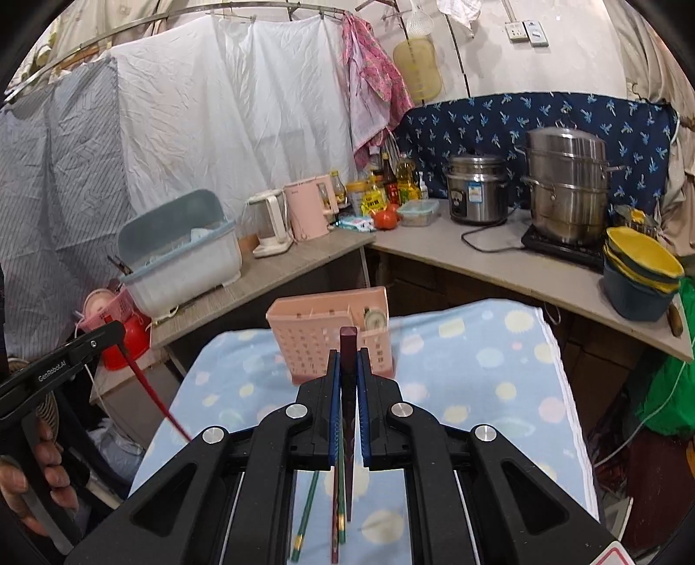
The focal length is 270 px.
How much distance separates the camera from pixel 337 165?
1.195 metres

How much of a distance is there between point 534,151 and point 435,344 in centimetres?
59.5

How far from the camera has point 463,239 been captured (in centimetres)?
80.4

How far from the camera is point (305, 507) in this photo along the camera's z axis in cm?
26.2

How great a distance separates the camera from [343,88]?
1065 mm

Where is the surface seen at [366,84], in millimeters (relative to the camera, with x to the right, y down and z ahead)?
(87, -1057, 1067)

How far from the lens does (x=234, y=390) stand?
1.554 ft

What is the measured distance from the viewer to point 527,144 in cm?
56.2

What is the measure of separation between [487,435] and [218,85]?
1.186 m

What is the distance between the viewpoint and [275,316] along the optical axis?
40.3cm

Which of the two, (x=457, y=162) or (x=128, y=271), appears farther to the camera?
(x=457, y=162)

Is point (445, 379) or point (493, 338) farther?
point (493, 338)

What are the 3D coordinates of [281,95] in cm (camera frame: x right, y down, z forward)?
(-30.1, -86.7, 92.7)

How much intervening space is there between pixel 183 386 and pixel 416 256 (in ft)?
2.381

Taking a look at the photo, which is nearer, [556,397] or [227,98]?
[556,397]

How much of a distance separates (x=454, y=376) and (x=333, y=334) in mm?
206

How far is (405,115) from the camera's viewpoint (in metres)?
1.176
